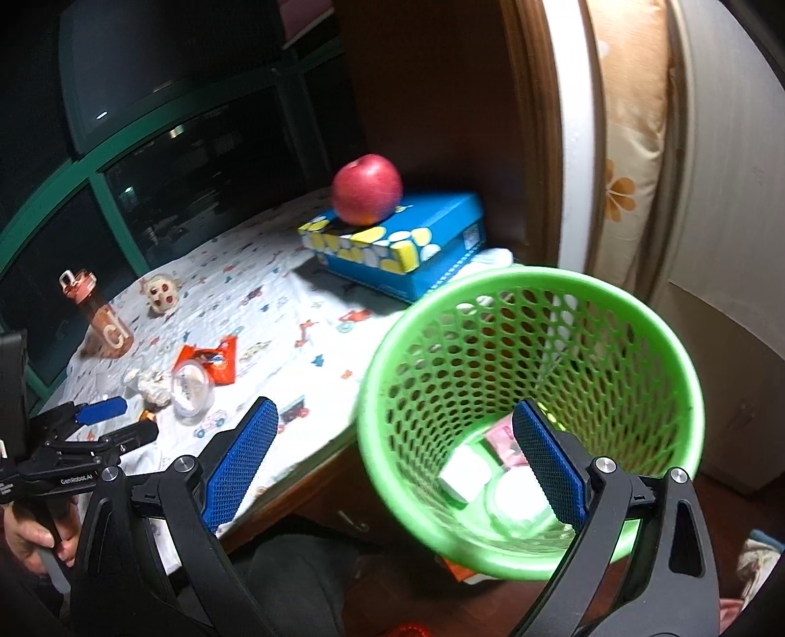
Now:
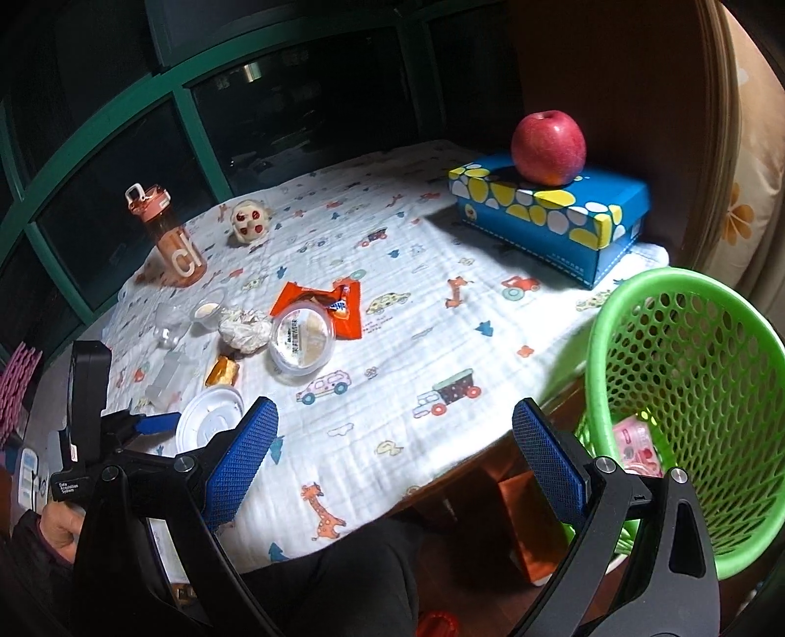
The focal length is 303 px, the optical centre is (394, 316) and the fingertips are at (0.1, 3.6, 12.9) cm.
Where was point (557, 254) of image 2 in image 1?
[384, 284]
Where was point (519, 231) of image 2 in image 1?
[355, 269]
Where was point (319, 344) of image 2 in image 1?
[200, 390]
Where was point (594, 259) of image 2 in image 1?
[408, 282]
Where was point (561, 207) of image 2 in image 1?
[367, 244]
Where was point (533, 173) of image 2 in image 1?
[348, 218]
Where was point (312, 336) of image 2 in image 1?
[196, 386]
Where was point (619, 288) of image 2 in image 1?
[415, 307]
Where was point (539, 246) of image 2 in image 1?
[371, 280]
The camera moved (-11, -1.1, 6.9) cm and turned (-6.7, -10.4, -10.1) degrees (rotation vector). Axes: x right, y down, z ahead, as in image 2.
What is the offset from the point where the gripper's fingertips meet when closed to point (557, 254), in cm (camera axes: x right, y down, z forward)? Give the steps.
Same point in image 1: (384, 284)
Lens distortion: too large to triangulate
Estimated depth ≈ 28.5 cm
Right of the camera ≈ 17.3 cm
Down from the camera ≈ -6.6 cm
Offset = (right, down, depth) - fingertips = (17.3, -6.6, 28.5) - (0.1, 3.6, 12.9) = (17.2, -10.2, 15.6) cm
Is that point where the fingertips would close? no
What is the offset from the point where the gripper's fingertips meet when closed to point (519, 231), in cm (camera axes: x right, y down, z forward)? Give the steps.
Same point in image 1: (355, 269)
Lens distortion: too large to triangulate
Estimated depth ≈ 31.6 cm
Right of the camera ≈ 14.3 cm
Down from the camera ≈ -9.8 cm
Offset = (right, down, depth) - fingertips = (14.3, -9.8, 31.6) - (0.1, 3.6, 12.9) = (14.2, -13.4, 18.7) cm
Is that point where the fingertips would close? no
